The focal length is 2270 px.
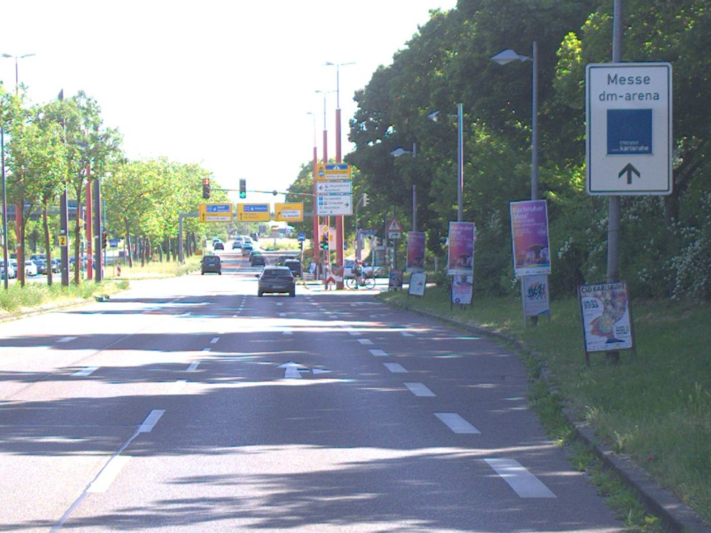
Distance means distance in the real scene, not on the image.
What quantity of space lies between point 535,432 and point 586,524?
750 centimetres

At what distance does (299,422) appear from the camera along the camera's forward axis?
21665mm

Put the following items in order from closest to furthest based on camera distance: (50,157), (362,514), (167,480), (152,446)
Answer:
(362,514), (167,480), (152,446), (50,157)

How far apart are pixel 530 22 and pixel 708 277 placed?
6633mm

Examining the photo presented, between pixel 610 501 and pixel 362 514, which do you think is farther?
pixel 610 501

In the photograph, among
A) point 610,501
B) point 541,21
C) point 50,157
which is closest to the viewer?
point 610,501

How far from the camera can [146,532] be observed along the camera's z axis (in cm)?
1288

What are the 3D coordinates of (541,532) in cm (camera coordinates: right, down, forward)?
(107, 152, 1309)

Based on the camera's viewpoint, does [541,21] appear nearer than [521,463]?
No

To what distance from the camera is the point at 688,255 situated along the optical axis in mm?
50045

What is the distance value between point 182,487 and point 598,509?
2.99 m

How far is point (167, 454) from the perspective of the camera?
18124 millimetres

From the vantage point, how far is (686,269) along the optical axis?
50549mm

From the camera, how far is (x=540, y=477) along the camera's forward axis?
16550 mm

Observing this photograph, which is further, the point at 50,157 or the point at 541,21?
the point at 50,157

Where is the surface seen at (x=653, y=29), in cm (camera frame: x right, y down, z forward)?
(475, -376, 3657)

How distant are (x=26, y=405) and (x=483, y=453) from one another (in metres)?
7.06

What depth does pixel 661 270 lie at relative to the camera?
53405 mm

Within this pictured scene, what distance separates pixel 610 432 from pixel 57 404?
24.2 ft

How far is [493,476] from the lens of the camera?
16.6 metres

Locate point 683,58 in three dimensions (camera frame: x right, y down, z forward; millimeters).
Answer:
(5203, -3276, 36402)

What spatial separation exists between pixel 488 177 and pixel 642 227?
14589 mm

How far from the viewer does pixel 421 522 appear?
44.2ft
